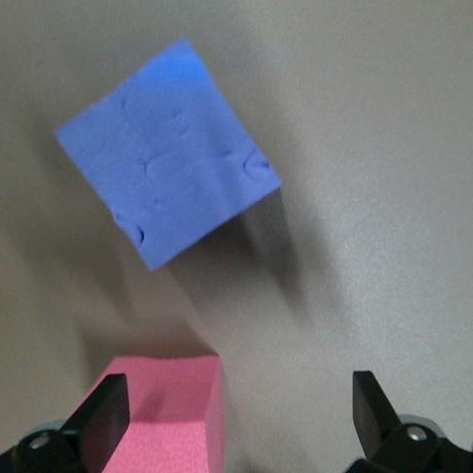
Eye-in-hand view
Prompt: State whether the pinkish-red block near [170, 413] appears left or right of the gripper.
Response: Left.

Prompt: sideways and vertical correction to aim the gripper at the purple cube near [167, 166]? Spell it out.
Response: Left three centimetres, then up nine centimetres.

Prompt: What's the distance from my viewpoint to the pinkish-red block near [170, 413]? Spell it out.
Response: Sixteen centimetres.

